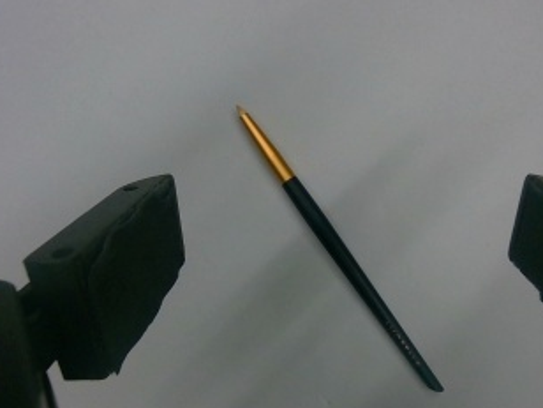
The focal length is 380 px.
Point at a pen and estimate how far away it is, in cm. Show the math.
Pixel: (305, 205)
Edges: (236, 108), (438, 391)
Size in the image = sqrt((438 - 236)^2 + (391 - 108)^2) = 348 px
Real size ≈ 15.0 cm
Distance from the camera = focal length * real size / size in the image = 380 * 15.0 / 348 = 16.4 cm
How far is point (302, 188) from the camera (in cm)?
16.6
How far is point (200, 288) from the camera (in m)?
0.161
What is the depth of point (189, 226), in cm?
16.3
